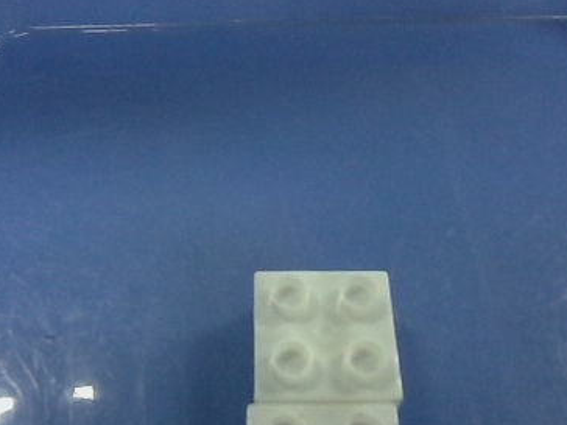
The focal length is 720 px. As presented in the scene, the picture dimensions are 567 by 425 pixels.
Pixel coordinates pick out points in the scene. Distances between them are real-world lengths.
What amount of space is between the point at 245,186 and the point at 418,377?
2.87 inches

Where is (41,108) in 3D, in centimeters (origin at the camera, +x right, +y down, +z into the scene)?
(-7.5, -3.2, 22.4)

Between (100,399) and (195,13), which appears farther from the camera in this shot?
(195,13)

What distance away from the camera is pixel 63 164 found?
21.2 cm

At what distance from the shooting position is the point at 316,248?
0.20m

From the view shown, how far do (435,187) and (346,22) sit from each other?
7.4 cm

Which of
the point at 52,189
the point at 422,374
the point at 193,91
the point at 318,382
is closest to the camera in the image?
the point at 318,382

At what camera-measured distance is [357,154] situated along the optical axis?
0.22 metres

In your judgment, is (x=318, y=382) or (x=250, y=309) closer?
(x=318, y=382)

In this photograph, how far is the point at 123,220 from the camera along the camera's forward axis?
20.2 centimetres

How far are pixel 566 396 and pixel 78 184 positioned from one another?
0.466 ft

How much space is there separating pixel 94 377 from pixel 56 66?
0.361 feet

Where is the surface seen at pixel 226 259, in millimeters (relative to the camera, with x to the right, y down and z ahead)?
(-15, 13, 196)

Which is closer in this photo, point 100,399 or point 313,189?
point 100,399

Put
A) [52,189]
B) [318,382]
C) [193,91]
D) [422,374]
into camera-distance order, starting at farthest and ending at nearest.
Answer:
[193,91]
[52,189]
[422,374]
[318,382]

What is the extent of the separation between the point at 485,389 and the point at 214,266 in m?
0.08

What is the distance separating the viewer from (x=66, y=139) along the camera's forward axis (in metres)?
0.22

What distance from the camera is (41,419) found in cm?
16.8

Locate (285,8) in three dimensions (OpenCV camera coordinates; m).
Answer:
(0.001, -0.070, 0.248)

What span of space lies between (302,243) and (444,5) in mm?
109

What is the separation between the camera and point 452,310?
0.19 meters

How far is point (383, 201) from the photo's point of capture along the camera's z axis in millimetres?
210

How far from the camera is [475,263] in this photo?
0.20m
